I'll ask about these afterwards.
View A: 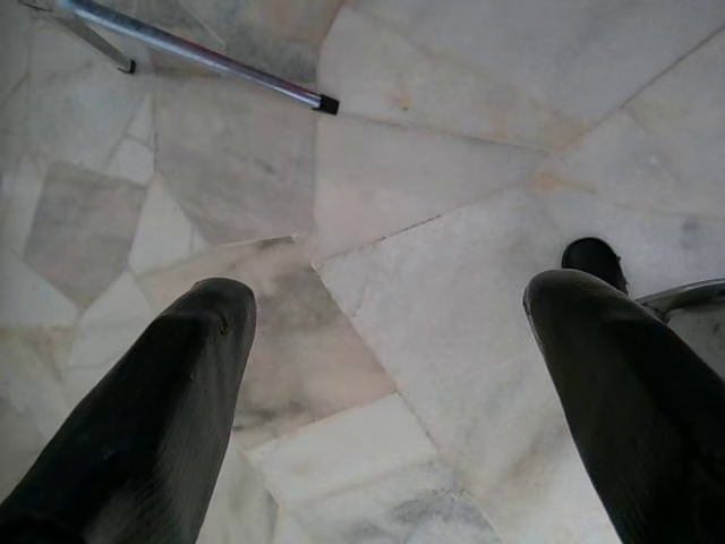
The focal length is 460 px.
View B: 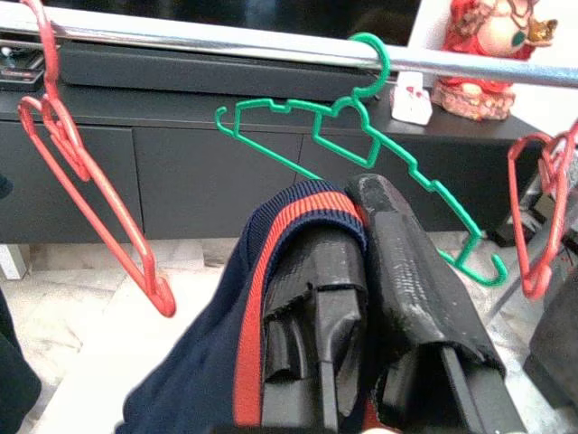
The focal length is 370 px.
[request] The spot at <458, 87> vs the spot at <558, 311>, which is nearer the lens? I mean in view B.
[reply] spot at <558, 311>
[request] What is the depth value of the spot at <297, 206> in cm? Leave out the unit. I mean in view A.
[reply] 70.8
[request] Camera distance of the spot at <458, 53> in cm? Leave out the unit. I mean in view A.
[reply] 62.3
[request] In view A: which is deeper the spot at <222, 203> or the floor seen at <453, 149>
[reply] spot at <222, 203>
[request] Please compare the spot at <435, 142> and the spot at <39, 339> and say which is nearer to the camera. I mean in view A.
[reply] spot at <435, 142>
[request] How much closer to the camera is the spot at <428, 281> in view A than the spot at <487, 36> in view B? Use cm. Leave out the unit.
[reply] 33.3
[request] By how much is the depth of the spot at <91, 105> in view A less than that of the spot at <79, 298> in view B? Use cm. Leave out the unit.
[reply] 16.2
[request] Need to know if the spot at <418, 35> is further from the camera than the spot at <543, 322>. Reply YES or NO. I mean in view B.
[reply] YES
